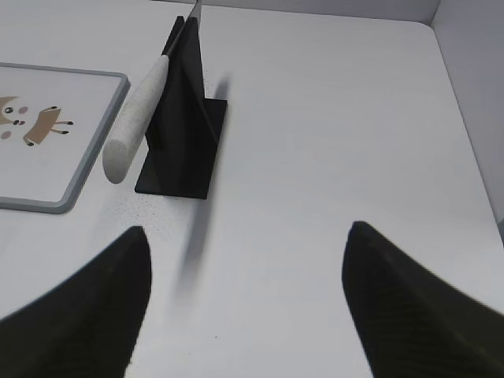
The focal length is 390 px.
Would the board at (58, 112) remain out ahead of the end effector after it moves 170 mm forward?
yes
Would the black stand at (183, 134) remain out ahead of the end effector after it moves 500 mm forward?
no
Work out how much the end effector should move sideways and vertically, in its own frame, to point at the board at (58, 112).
227 mm left, 55 mm down
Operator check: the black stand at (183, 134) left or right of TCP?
left
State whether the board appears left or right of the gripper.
left
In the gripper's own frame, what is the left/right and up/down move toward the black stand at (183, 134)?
64 mm left, 54 mm down
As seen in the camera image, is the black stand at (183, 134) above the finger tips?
yes
